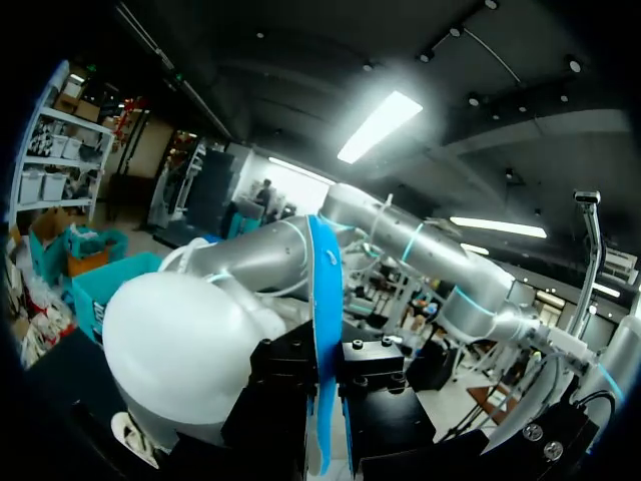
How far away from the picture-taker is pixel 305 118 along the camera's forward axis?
125.90 inches

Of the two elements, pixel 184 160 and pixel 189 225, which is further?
pixel 184 160

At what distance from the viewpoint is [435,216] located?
478.8 cm

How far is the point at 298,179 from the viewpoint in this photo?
4.501m

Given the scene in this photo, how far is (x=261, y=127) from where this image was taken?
13.543 feet

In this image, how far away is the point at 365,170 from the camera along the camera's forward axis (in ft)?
14.212

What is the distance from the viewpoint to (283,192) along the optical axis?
14.602ft

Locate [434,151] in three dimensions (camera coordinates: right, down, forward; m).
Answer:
(1.491, -1.299, 2.445)

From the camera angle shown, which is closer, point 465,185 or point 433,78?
point 433,78

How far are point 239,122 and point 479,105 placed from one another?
13.930 feet

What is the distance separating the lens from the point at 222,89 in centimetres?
267.9

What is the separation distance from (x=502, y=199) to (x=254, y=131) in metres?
5.185

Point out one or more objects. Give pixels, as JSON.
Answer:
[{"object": "insole", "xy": [323, 332]}]

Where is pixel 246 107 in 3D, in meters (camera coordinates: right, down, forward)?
(-1.610, -2.813, 3.425)

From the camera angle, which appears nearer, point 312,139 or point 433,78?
point 433,78

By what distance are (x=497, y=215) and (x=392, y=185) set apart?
2.495 meters

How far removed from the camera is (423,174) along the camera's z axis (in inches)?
135.30

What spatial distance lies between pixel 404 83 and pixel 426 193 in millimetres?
2903
